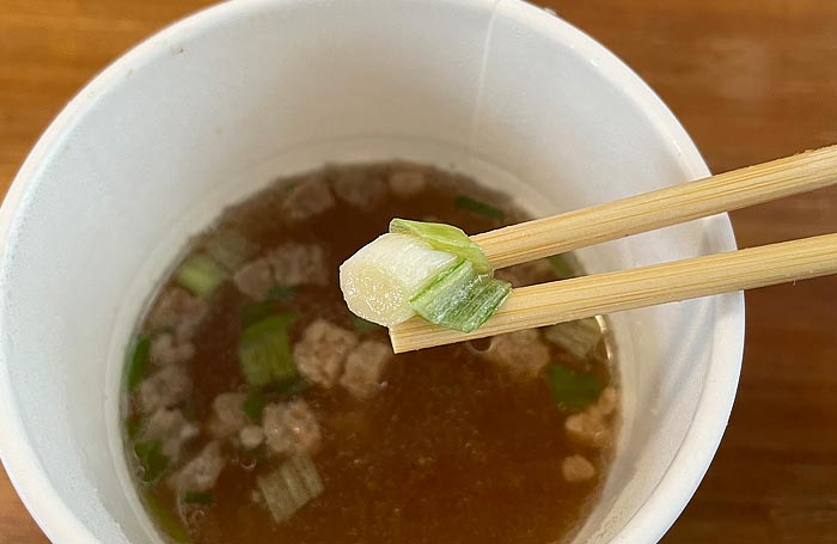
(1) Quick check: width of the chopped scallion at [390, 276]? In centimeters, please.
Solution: 1.0 cm
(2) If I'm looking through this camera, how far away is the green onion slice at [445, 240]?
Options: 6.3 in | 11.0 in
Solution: 6.3 in
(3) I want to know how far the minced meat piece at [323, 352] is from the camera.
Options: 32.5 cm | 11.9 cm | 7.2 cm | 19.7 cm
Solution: 19.7 cm
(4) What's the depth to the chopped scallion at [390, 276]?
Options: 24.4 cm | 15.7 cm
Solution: 15.7 cm
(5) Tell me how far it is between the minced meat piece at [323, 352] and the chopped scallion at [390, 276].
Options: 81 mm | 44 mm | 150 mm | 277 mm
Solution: 44 mm
